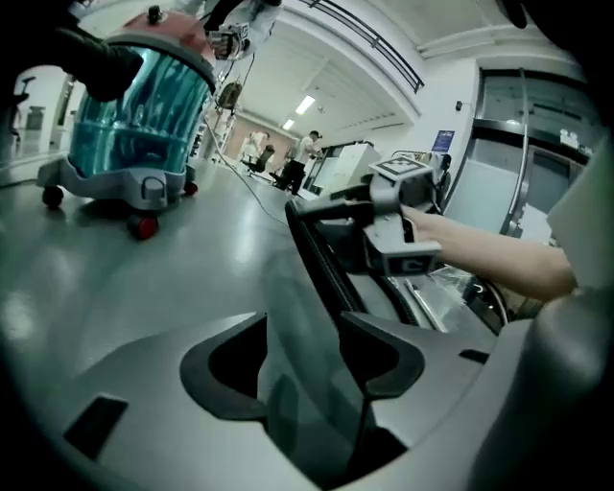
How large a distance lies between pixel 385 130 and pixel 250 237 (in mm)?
4051

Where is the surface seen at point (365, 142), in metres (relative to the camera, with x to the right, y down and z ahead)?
(1.231, -2.115, 2.581)

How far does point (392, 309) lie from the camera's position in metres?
0.395

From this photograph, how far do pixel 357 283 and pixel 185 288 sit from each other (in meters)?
0.441

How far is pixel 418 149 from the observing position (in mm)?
1907

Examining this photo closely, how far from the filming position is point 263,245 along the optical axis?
37.0 centimetres

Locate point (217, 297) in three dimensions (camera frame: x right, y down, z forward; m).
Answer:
(-0.126, 0.078, 0.181)

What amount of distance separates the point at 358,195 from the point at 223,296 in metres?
0.240

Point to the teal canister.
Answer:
(134, 105)

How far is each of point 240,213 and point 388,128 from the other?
12.967ft

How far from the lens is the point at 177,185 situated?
26.5 cm

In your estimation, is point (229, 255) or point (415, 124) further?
point (415, 124)

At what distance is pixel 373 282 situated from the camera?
51.1 cm

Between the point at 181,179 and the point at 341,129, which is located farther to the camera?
the point at 341,129

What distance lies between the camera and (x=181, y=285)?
163mm

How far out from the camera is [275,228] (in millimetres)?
519

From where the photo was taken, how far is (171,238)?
0.221 m
